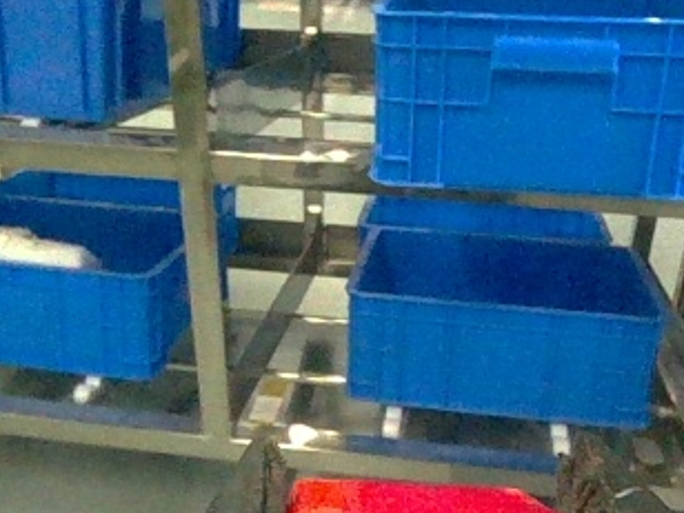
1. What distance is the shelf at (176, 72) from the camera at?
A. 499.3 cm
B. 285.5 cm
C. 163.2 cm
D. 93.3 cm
D
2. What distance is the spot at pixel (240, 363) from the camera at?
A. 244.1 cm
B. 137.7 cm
B
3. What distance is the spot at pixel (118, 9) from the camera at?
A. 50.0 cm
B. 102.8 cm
B
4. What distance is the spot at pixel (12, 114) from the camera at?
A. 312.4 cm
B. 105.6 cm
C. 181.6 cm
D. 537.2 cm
B
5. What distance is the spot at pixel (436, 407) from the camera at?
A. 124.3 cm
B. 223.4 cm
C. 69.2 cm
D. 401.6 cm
A
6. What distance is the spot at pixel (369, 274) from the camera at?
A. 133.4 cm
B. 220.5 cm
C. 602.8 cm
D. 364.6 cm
A
